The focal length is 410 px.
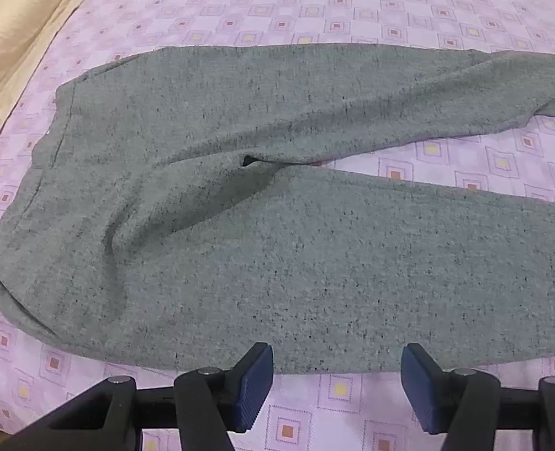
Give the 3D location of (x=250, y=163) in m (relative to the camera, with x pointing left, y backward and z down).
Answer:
(0.025, -0.387, -0.058)

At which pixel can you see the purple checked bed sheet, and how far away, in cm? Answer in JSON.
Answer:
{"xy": [390, 1], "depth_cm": 55.6}

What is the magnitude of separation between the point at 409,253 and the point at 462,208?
0.07 metres

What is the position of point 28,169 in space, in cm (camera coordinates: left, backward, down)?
(31.3, -45.1, -7.6)

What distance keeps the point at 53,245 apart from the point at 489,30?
62.7 cm

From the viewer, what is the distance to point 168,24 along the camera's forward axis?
57.0cm

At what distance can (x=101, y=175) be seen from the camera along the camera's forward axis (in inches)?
16.70

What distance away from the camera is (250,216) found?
37.7 centimetres

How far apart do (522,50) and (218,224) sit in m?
0.49

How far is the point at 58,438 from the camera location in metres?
0.07

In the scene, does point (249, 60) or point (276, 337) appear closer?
point (276, 337)

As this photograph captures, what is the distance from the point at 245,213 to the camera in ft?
1.25

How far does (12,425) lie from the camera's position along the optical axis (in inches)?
12.35

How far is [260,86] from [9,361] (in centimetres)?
40.1

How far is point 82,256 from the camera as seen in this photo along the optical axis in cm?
37.0

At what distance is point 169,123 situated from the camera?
45.1 cm

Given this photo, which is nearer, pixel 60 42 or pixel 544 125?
pixel 544 125

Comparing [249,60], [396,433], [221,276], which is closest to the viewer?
[396,433]
